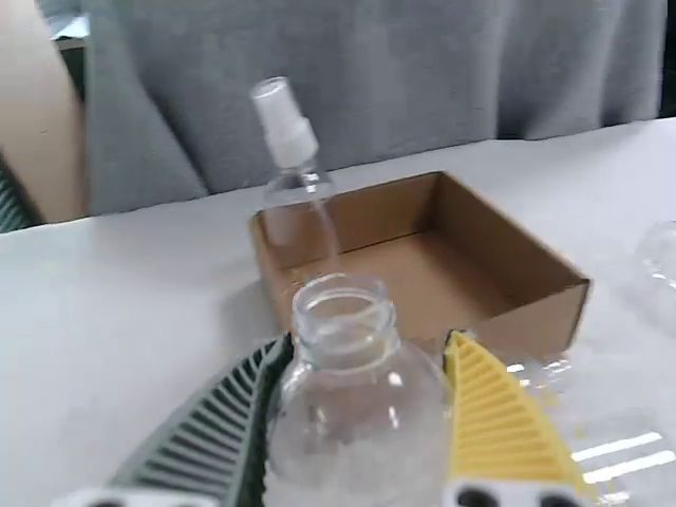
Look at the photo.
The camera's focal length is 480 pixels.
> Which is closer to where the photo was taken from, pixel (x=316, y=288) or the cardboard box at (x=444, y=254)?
Pixel (x=316, y=288) is the nearer one.
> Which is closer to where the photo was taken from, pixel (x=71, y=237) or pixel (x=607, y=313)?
Pixel (x=607, y=313) is the nearer one.
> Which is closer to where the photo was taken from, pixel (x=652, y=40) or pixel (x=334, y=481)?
Pixel (x=334, y=481) is the nearer one.
